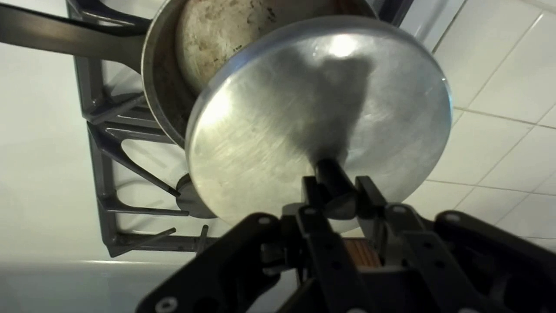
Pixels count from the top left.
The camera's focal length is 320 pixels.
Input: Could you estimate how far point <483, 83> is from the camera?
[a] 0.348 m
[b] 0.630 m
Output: a
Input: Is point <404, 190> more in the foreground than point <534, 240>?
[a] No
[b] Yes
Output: b
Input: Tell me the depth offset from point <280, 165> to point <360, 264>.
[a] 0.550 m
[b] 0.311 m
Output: b
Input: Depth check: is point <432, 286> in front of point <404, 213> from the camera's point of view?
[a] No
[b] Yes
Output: b
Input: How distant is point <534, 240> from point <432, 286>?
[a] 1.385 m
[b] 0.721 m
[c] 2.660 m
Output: b
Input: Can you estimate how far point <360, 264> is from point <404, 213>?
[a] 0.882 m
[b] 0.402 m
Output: b
